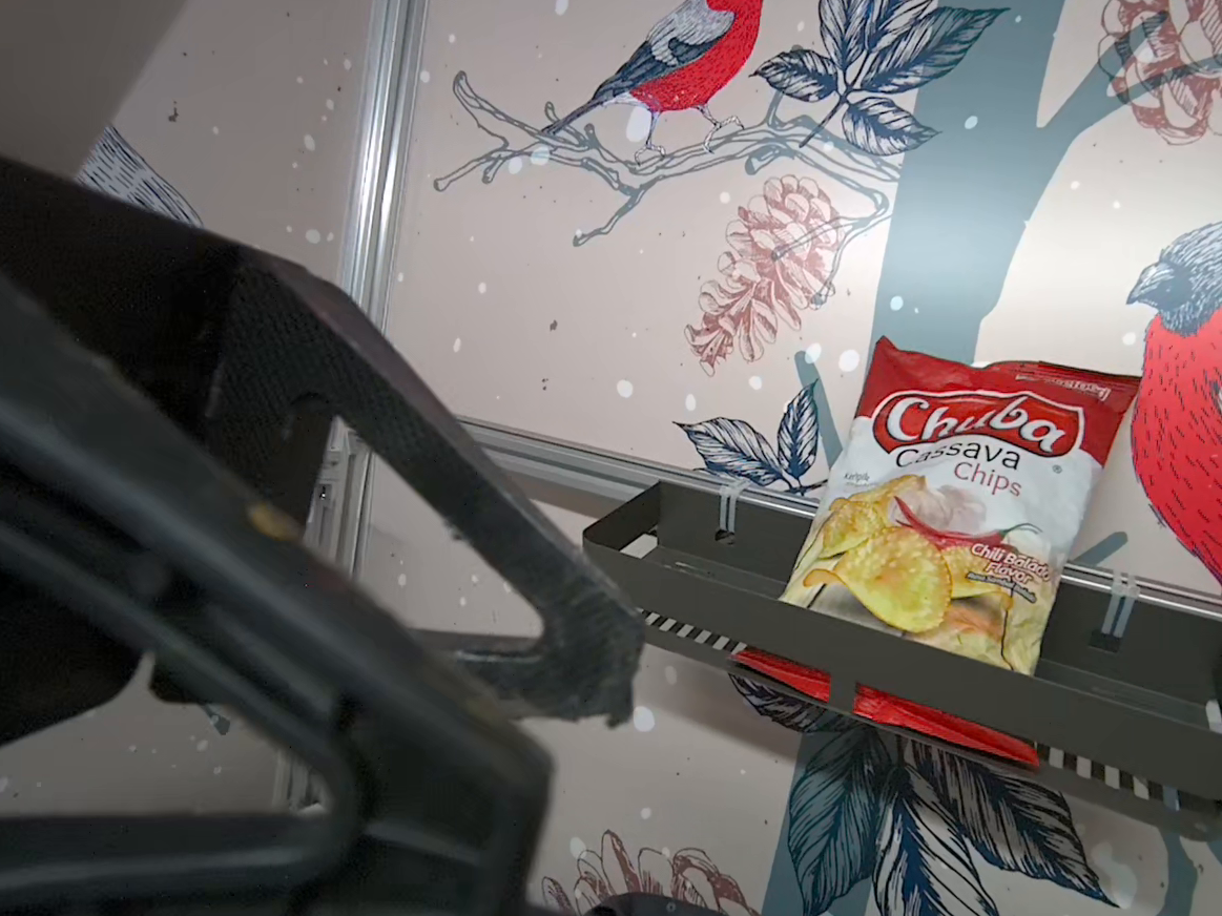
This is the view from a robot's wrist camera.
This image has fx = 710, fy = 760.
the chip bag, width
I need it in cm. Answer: approx. 16.1 centimeters
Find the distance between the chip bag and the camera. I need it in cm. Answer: approx. 45.7 centimeters
